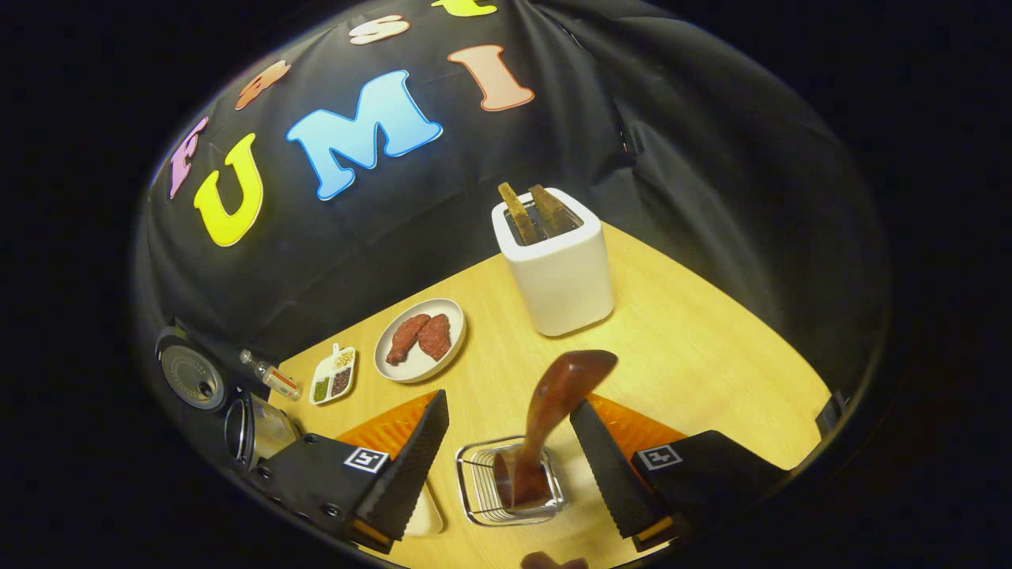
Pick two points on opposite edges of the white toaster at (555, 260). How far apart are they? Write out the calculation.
Physical span ~ 11.3 cm
Edge pixels: (512, 275), (605, 244)
Apparent span = sqrt((605 - 512)**2 + (275 - 244)**2) = 98 px
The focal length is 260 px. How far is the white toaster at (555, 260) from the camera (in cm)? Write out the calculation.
Depth = focal length * physical span / apparent span = 260 * 11.3 / 98 = 30.0 cm
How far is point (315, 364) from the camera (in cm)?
52.6
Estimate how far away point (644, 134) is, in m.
0.528
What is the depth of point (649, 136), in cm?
52.3
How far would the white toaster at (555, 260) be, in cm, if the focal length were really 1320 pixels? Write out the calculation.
Depth = focal length * physical span / apparent span = 1320 * 11.3 / 98 = 152.2 cm
